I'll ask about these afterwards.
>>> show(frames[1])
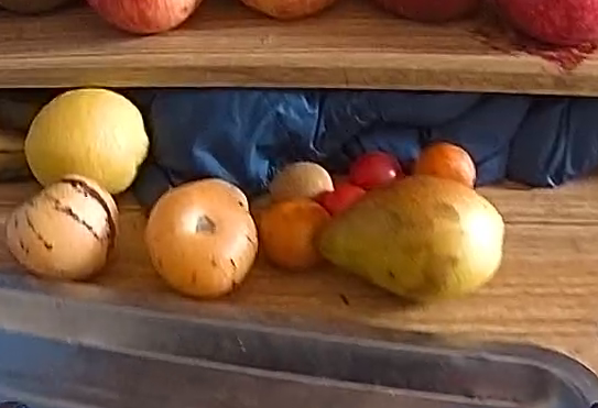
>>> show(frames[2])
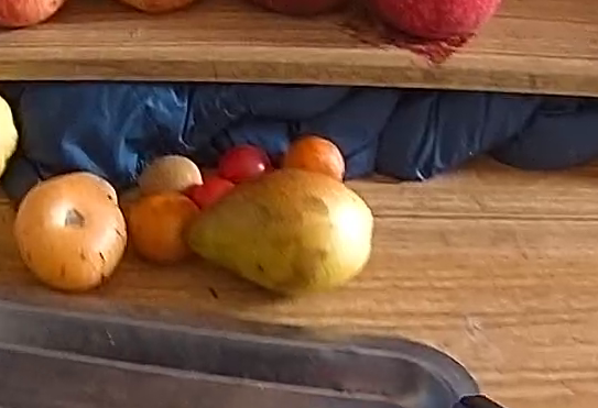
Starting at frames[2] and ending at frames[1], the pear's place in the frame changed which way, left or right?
Right.
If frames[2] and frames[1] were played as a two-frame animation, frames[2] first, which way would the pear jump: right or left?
Right.
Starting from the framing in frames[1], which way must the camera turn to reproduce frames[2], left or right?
Right.
